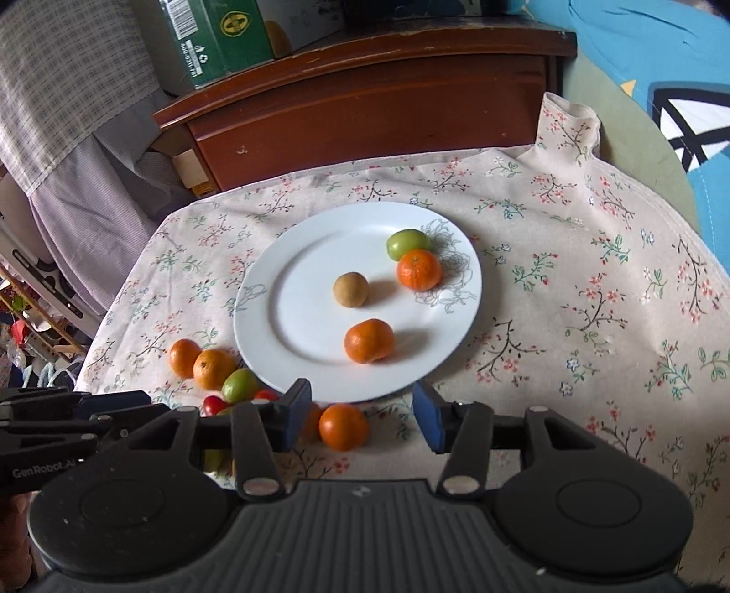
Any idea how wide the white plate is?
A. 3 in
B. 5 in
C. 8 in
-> C. 8 in
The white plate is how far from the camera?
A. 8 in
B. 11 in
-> B. 11 in
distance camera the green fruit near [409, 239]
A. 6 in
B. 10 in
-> B. 10 in
